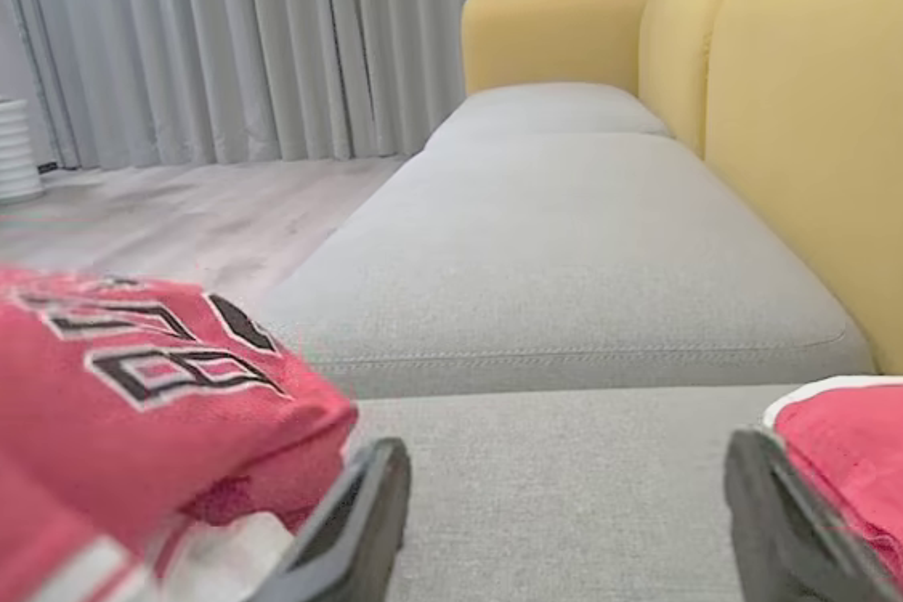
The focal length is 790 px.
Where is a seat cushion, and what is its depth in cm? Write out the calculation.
Pixel: (550, 264)
Opposite edges: (295, 272), (791, 254)
Size in the image = √((791 − 295)² + (272 − 254)²) = 496 px
Actual size ≈ 49.6 cm
Depth = focal length × actual size / size in the image = 790 × 49.6 / 496 = 79.0 cm
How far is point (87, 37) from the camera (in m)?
3.405
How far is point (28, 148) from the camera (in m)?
2.999
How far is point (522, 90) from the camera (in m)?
2.475
